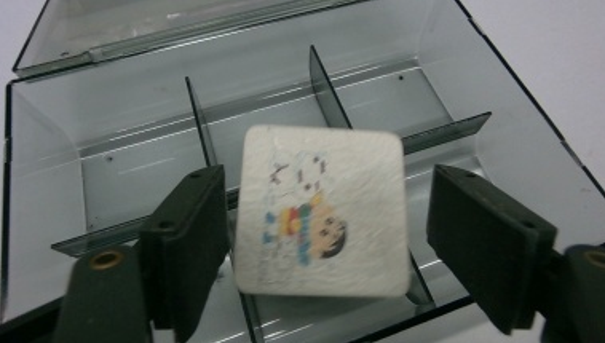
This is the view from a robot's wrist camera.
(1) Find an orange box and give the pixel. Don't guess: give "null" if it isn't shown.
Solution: null
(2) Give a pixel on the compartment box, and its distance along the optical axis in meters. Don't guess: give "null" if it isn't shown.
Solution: (x=114, y=141), 0.166 m
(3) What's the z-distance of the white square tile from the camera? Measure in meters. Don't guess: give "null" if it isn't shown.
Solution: About 0.093 m
